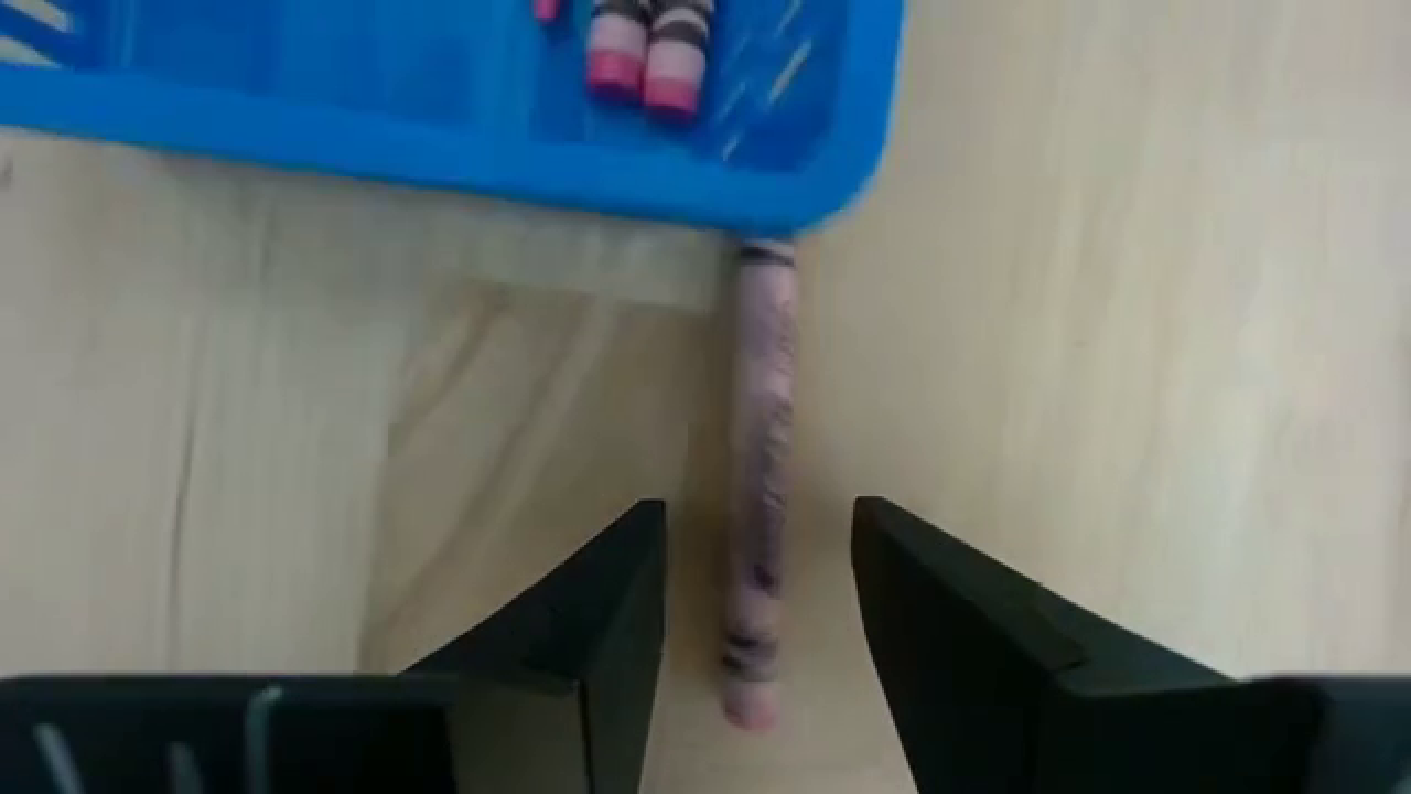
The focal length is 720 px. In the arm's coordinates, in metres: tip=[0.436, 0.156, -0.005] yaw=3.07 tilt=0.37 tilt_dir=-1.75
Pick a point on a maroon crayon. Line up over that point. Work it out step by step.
Maroon crayon: at (761, 398)
Spot straight below the gripper: (772, 522)
Error right in the picture ≈ -0.001 m
Error up in the picture ≈ 0.019 m
Picture right, in the arm's axes = (cos(yaw), sin(yaw)) = (cos(3.07), sin(3.07)) = (-0.997, 0.072)
Picture up, in the arm's axes = (-sin(yaw), cos(yaw)) = (-0.072, -0.997)
Move = error right × picture right + error up × picture up = -0.001 × (-0.997, 0.072) + 0.019 × (-0.072, -0.997) = (0.000, -0.019) m
Target = tip + move = (0.436, 0.156) + (0.000, -0.019) = (0.436, 0.137) m
Length of the move = √(0.000² + (-0.019)²) = 0.019 m
Lined up to begin with (within 0.02 m)? 0.019 < 0.02, so yes
